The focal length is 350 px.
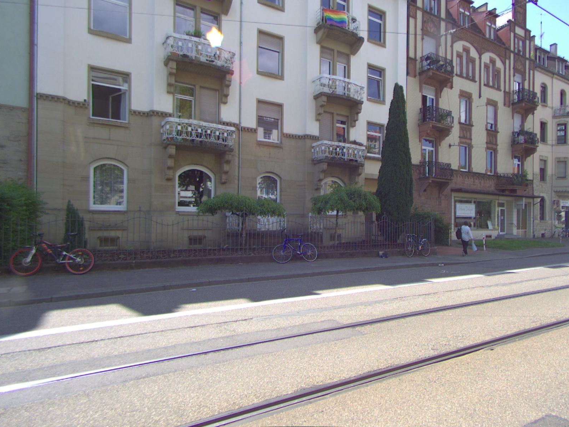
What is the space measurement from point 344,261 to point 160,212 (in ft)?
27.9

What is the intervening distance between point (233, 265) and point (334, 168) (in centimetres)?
1123

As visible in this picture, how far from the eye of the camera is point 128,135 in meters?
15.3

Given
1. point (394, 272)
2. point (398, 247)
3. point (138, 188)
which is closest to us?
point (394, 272)

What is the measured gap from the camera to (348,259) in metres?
12.2

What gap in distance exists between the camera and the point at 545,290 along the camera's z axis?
7214mm

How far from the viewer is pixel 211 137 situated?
15.6m

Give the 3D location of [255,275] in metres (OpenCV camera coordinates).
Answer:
(-0.72, 1.51, 8.91)

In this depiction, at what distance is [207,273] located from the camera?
29.5ft

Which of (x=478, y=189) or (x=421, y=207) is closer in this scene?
(x=421, y=207)

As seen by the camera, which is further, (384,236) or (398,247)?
(384,236)

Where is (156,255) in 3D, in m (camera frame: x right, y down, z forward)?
(-3.83, 1.21, 10.72)

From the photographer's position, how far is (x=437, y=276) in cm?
919

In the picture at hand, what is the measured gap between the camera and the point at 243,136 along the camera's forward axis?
17.8 metres

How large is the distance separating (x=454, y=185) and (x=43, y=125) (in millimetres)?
24742

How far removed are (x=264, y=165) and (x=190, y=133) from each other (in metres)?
4.52

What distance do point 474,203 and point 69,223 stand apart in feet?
107

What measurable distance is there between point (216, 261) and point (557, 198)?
3638cm

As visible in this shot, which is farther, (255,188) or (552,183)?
(552,183)

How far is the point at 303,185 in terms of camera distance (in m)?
19.1

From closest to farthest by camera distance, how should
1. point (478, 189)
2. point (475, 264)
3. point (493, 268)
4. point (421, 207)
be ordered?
point (493, 268), point (475, 264), point (421, 207), point (478, 189)

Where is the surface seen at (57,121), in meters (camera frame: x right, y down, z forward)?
(-8.67, -3.37, 13.90)

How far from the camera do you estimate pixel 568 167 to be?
32.1 m
